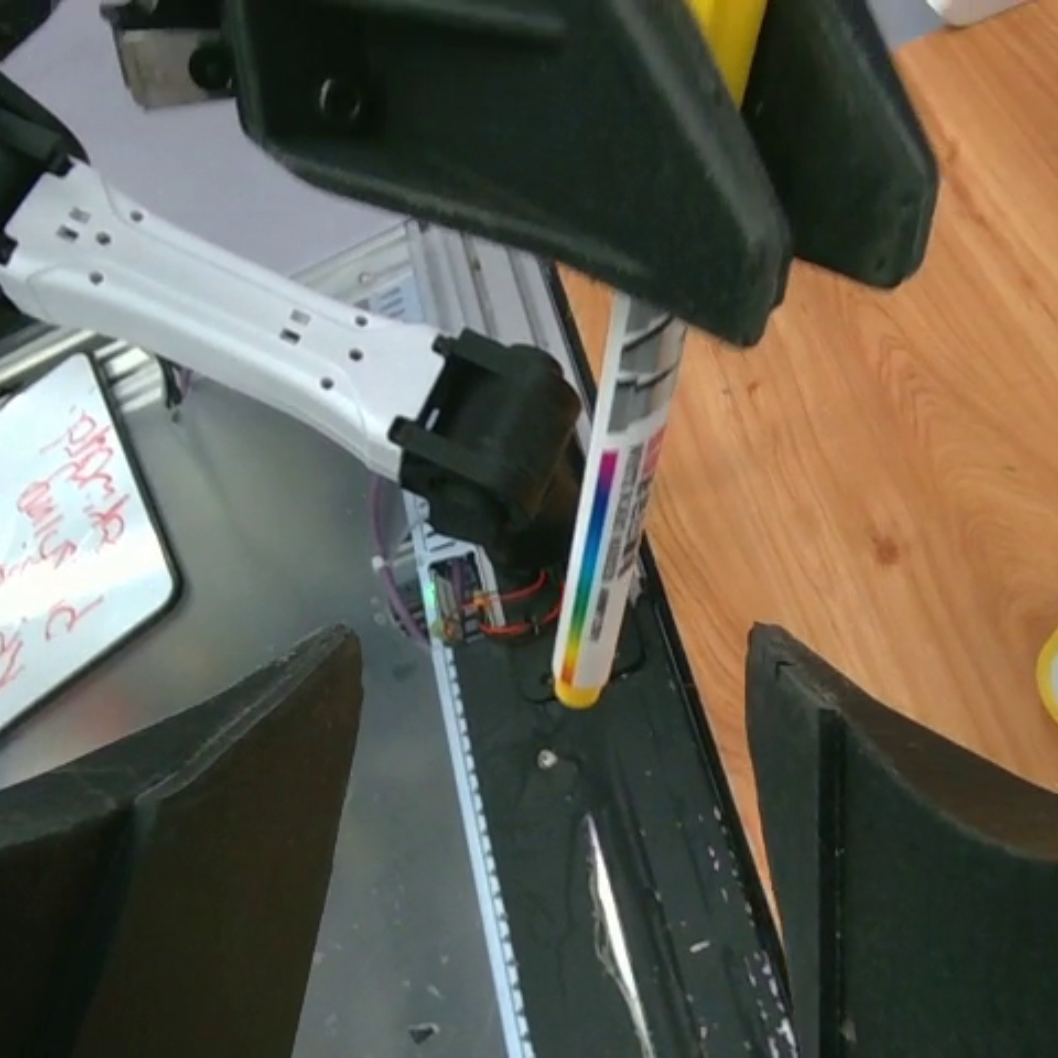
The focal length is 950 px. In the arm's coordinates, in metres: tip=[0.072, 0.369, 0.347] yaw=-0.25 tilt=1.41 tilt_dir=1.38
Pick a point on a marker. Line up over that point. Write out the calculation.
Marker: pixel (609, 589)
Spot straight below the gripper: (810, 928)
Offset right in the picture ≈ 0.009 m (as if seen from straight overhead; perspective puts the point's pixel left of the landing spot)
Offset up in the picture ≈ 0.010 m
Picture right, in the arm's axes = (cos(yaw), sin(yaw)) = (cos(-0.25), sin(-0.25)) = (0.969, -0.247)
Picture up, in the arm's axes = (-sin(yaw), cos(yaw)) = (0.247, 0.969)
Move = offset right × picture right + offset up × picture up = 0.009 × (0.969, -0.247) + 0.010 × (0.247, 0.969) = (0.011, 0.007) m
New position = tip + move = (0.072, 0.369) + (0.011, 0.007) = (0.083, 0.376) m
Distance to move = √(0.011² + 0.007²) = 0.013 m
Already lined up (within 0.02 m)? 0.013 < 0.02, so yes
